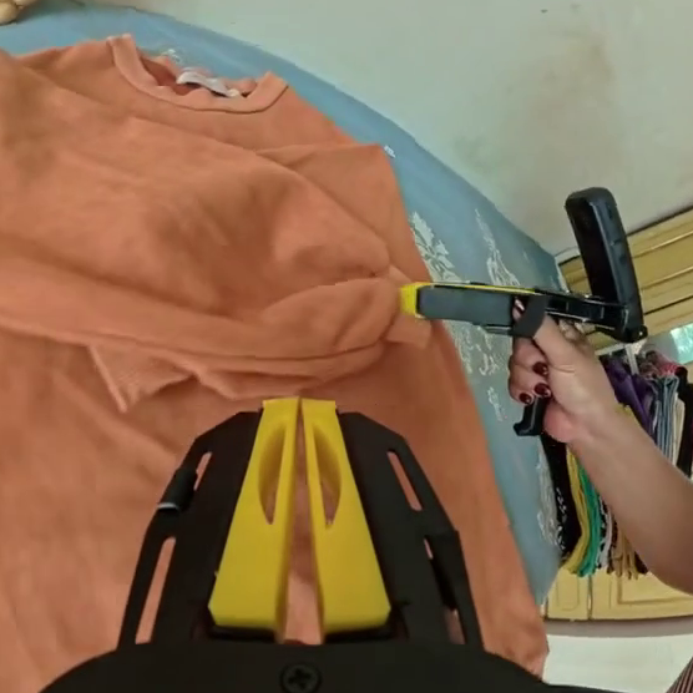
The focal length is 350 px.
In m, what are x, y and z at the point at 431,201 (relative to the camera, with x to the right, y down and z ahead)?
(0.184, -0.311, 0.719)

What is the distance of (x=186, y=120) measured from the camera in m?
0.33

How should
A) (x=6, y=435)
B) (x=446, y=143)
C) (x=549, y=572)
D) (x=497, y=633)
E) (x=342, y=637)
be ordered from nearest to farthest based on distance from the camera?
1. (x=342, y=637)
2. (x=6, y=435)
3. (x=497, y=633)
4. (x=549, y=572)
5. (x=446, y=143)

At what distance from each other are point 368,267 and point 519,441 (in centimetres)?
49.7

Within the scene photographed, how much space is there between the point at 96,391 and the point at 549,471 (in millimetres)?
890

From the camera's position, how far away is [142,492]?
0.597ft

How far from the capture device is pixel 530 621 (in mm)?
393

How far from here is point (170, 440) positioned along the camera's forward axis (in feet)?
0.68

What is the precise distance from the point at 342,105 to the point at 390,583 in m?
0.76

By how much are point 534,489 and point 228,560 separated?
75.0 cm

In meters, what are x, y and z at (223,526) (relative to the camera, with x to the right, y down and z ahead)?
(-0.028, 0.040, 0.069)

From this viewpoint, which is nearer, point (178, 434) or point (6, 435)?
point (6, 435)

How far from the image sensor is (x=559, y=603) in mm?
1612

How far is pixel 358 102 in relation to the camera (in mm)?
674

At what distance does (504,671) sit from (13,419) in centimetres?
25.4

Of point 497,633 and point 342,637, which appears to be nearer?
point 342,637

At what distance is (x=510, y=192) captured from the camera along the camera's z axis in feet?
3.76

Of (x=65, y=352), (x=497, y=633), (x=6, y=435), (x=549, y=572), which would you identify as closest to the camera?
(x=6, y=435)

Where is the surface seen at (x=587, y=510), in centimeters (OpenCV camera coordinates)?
(58.9, 35.1, 66.5)

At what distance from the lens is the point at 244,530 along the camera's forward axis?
69 millimetres

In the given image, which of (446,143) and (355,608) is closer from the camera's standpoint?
(355,608)

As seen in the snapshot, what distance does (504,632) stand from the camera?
0.36 meters

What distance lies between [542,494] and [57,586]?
2.748ft
